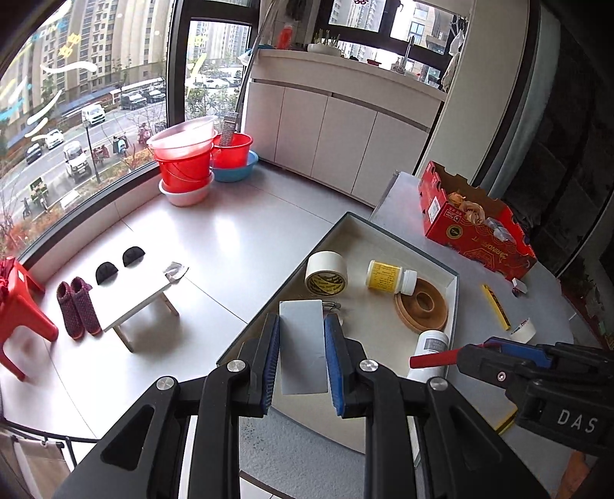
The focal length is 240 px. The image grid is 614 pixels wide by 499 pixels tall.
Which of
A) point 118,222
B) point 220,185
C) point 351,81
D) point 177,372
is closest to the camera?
point 177,372

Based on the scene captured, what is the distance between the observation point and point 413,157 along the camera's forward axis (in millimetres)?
1027

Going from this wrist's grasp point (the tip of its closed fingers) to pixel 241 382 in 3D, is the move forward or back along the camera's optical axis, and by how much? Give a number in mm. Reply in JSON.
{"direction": "back", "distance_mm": 56}

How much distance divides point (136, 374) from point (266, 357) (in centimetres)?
81.0

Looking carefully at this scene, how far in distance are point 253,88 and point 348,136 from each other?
0.715 m

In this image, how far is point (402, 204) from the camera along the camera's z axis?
1.580ft

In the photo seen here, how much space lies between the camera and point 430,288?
0.297 m

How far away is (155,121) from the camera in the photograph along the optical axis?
986 mm

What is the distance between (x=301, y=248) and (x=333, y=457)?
3.209 ft

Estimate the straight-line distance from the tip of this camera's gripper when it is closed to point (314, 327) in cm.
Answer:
1.5

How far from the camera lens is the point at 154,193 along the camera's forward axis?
46.26 inches

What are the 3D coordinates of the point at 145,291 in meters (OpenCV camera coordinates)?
(-0.471, 0.090, 0.600)

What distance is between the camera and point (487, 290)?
0.339m

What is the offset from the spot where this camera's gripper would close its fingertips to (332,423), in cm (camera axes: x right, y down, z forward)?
(2.9, 11.6, 5.2)

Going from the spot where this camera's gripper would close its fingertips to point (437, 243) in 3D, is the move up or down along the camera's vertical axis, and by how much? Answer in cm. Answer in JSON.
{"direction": "up", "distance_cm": 7.1}

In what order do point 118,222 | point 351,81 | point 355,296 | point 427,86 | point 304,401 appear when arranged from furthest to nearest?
1. point 118,222
2. point 351,81
3. point 427,86
4. point 355,296
5. point 304,401

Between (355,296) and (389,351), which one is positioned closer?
(389,351)

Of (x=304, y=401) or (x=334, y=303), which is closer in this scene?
(x=304, y=401)

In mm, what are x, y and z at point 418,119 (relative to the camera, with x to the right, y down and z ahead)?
(574, -698, 900)

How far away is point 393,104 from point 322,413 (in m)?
1.253

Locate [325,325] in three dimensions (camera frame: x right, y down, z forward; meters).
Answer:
(0.012, 0.032, 0.115)

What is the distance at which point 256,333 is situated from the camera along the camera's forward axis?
21.7 cm

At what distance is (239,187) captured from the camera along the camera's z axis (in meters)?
1.356

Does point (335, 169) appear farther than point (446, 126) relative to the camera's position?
Yes

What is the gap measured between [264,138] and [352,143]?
24.36 inches

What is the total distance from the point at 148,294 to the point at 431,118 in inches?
53.99

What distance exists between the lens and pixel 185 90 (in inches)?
37.70
